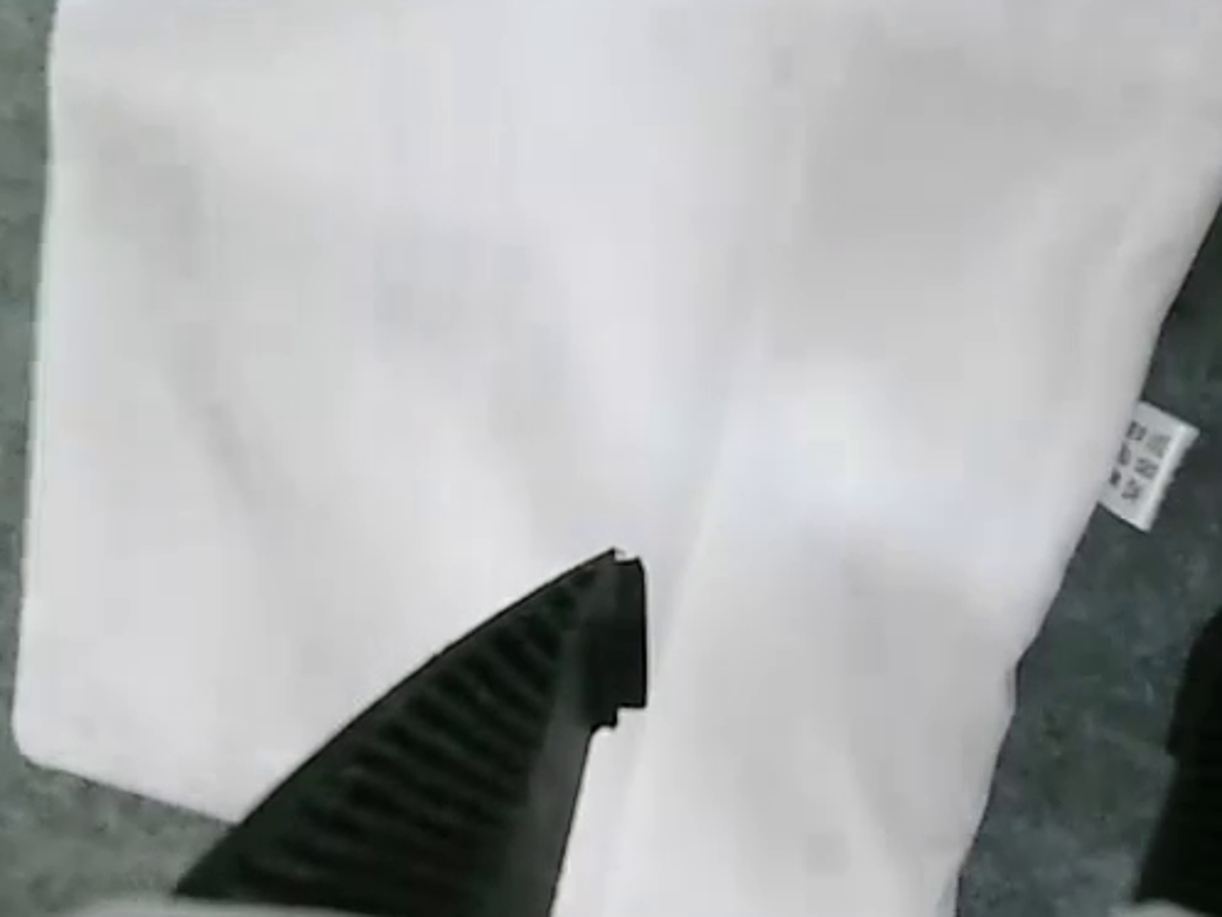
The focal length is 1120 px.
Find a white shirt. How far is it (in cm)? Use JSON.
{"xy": [606, 269], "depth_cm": 16.6}
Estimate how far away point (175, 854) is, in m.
0.205
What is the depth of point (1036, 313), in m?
0.158
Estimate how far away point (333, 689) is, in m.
0.190
